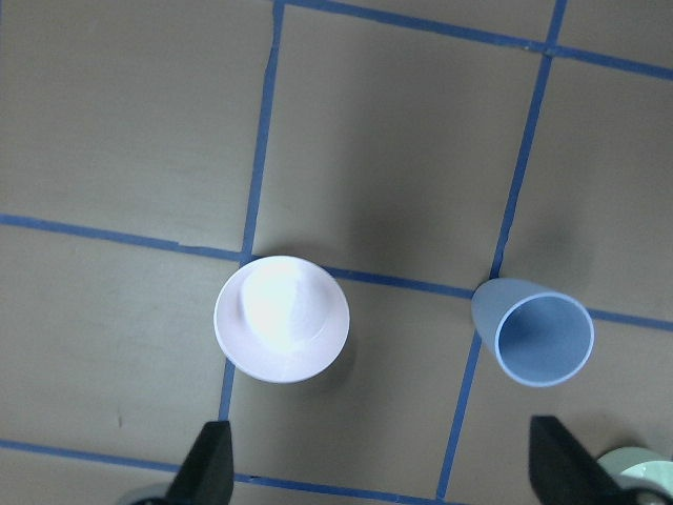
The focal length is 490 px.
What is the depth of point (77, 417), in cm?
49.2
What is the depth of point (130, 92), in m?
0.43
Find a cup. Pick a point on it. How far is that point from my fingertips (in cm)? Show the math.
Where the fingertips would meet: at (377, 429), depth ~ 16.0 cm
Cup: at (536, 328), depth ~ 44.7 cm
Forward = object depth - fingertip depth = 44.7 - 16.0 = 28.7 cm
Right of the fingertips ~ 16.9 cm
Down from the fingertips ~ 1.1 cm
Straight-line distance = sqrt(forward**2 + right**2 + down**2) = sqrt(28.7**2 + 16.9**2 + 1.1**2) = 33.3 cm
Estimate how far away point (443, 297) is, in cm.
48.0
